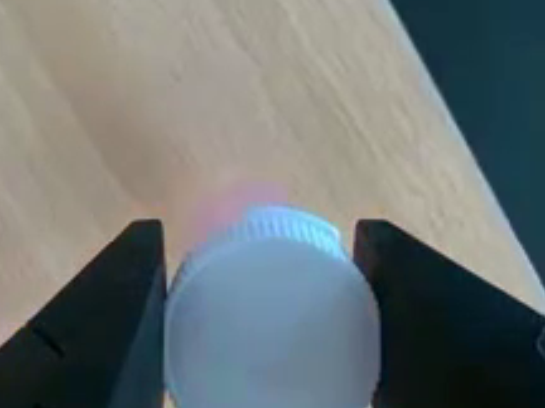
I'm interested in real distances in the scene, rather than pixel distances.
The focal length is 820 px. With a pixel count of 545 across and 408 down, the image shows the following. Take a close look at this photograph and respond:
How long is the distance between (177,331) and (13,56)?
84 mm

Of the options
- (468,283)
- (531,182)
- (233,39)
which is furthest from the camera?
(531,182)

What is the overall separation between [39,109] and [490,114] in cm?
12.0

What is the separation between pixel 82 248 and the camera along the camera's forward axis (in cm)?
16.4

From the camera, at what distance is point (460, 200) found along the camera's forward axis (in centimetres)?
17.6

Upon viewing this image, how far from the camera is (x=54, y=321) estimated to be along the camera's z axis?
77 millimetres

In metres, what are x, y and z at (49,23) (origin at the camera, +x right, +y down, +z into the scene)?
(-0.044, -0.035, 0.155)

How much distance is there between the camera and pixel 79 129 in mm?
160

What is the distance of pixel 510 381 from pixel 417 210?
0.108 metres

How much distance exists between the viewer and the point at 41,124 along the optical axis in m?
0.159

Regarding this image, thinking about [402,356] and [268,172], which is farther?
[268,172]

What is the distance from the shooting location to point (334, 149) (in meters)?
0.169

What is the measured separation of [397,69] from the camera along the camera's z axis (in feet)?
0.554

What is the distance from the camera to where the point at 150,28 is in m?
0.159

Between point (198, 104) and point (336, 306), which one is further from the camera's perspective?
point (198, 104)

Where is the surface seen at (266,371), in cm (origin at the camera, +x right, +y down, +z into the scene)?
(-0.1, 1.9, 9.6)

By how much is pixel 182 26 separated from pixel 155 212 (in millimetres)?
38

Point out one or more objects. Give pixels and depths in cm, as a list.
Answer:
- pink bottle [268, 338]: 9.6 cm
